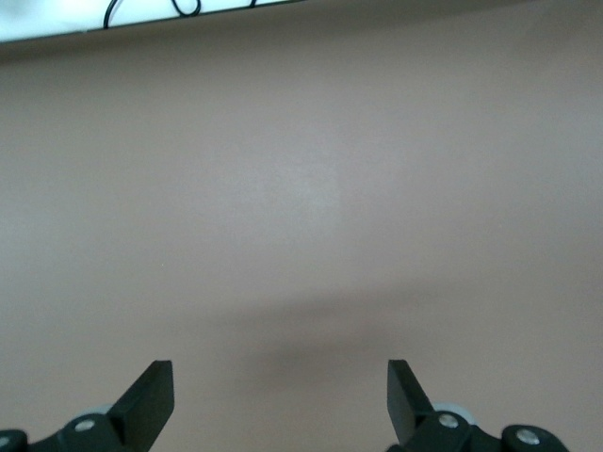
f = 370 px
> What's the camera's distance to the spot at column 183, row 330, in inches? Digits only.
19.9
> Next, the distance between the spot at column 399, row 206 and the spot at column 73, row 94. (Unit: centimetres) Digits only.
47.9
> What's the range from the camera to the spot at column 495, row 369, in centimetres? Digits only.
49.6
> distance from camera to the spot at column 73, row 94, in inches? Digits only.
19.9
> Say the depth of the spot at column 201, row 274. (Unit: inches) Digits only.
19.9
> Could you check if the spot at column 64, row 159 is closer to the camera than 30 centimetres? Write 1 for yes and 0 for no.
0
